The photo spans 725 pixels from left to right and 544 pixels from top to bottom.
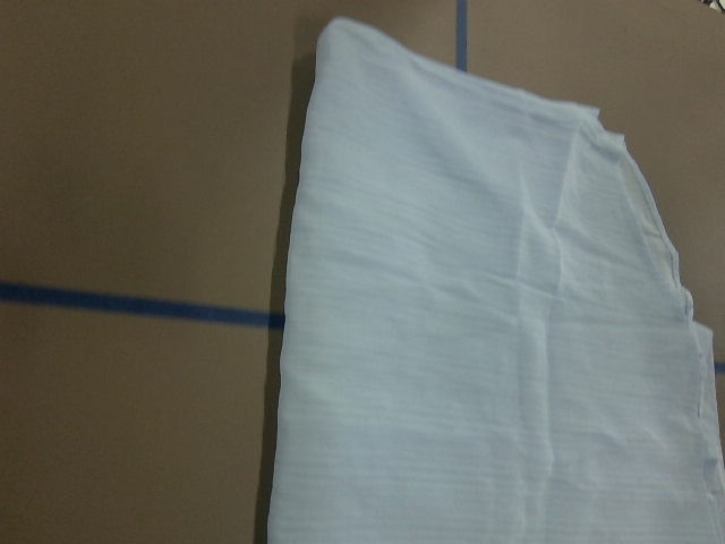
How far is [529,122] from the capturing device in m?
0.42

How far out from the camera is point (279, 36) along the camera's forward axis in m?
0.35

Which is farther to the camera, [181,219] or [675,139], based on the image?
[675,139]

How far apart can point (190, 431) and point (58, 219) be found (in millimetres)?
129

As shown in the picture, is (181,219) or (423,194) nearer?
(181,219)

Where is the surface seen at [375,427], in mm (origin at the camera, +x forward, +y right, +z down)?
(315, 8, 91)

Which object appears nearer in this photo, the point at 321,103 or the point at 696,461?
the point at 321,103

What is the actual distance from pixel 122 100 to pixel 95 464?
19.5cm

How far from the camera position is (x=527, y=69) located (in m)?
0.43

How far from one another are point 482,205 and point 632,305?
0.491 feet

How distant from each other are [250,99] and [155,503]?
0.774ft

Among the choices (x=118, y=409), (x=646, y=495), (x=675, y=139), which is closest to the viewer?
(x=118, y=409)

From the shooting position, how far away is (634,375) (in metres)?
0.40

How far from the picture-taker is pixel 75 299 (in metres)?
0.27

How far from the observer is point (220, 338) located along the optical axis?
0.29 m

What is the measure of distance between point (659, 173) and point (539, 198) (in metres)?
0.15

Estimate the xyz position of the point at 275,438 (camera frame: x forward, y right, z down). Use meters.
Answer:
(0.291, -0.048, 0.090)

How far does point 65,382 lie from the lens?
258mm

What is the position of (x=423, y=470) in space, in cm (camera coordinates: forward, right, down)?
(32.0, 3.6, 11.9)

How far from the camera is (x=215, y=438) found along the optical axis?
27.9 cm

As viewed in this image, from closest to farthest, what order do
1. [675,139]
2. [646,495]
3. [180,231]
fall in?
[180,231] < [646,495] < [675,139]

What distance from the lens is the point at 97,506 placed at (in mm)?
254

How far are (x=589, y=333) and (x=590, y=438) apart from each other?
7.5 cm
